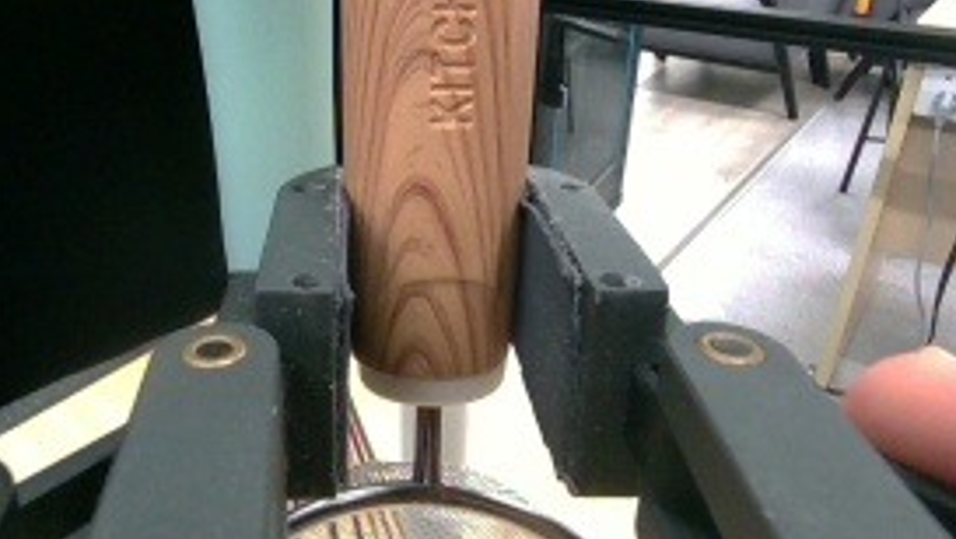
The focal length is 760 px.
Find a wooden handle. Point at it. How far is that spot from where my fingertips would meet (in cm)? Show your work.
Where the fingertips would meet: at (446, 254), depth ≈ 11.2 cm
Wooden handle: at (442, 54), depth ≈ 8.8 cm
Forward = object depth - fingertip depth = 8.8 - 11.2 = -2.4 cm
Right of the fingertips ≈ -0.2 cm
Down from the fingertips ≈ -2.5 cm
Distance = √(forward² + right² + down²) = √((-2.4)² + (-0.2)² + (-2.5)²) = 3.5 cm
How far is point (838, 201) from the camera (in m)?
2.279
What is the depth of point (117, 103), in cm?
124.0
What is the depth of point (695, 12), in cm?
104.1
